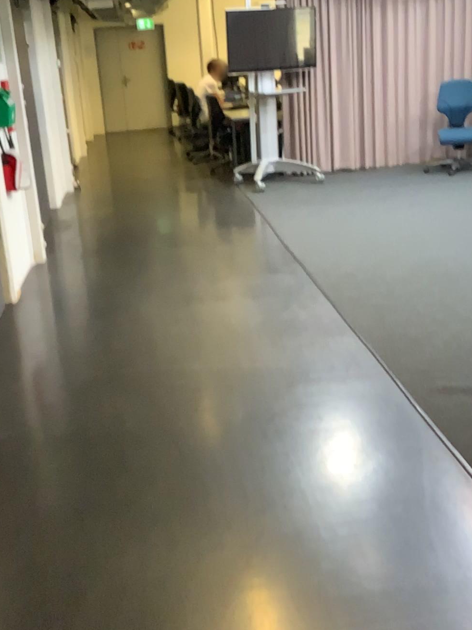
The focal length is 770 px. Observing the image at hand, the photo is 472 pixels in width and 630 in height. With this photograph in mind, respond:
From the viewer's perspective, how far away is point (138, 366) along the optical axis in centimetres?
402

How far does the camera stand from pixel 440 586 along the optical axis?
2.34m

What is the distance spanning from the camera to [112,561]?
2526 mm

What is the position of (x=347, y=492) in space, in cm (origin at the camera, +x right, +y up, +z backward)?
(40, -63, -282)

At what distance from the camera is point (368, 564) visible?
245 centimetres

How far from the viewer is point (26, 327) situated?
466 centimetres

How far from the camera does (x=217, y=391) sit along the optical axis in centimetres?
368

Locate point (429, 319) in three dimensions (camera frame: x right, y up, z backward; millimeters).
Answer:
(1086, -23, -4369)

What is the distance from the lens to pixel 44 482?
9.85 feet

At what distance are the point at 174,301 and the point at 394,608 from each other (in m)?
2.99

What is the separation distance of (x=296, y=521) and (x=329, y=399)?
0.95 metres

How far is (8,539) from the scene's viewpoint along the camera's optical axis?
8.74ft

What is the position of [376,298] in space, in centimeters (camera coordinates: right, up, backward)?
(86, 11, -480)

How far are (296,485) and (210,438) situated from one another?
19.9 inches

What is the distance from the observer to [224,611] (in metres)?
2.28
